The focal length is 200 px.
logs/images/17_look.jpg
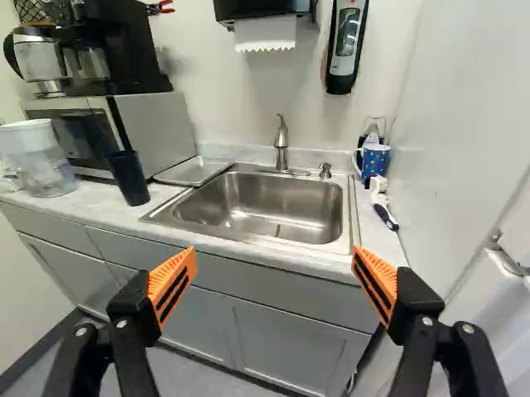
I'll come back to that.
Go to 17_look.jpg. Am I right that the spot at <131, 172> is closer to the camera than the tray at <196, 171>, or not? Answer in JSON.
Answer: {"answer": true}
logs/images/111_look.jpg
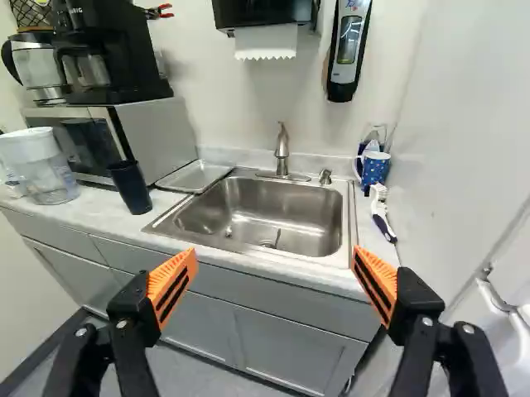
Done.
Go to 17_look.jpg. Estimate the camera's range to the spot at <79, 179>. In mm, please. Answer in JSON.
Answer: {"answer_mm": 850}
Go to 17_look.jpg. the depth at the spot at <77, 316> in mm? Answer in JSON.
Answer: {"answer_mm": 1152}
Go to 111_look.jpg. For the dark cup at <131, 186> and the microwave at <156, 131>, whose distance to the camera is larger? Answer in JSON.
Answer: {"answer": "microwave"}
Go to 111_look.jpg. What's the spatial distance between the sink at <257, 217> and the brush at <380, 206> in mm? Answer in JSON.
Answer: {"answer_mm": 532}
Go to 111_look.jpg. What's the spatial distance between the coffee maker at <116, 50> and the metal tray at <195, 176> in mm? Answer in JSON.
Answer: {"answer_mm": 511}
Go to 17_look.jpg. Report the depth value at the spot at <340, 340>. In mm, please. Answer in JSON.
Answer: {"answer_mm": 549}
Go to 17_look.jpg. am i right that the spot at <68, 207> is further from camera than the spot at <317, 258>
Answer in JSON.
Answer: {"answer": true}
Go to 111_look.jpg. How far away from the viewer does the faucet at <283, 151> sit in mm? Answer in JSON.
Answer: {"answer_mm": 840}
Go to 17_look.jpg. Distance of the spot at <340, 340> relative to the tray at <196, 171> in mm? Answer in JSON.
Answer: {"answer_mm": 849}
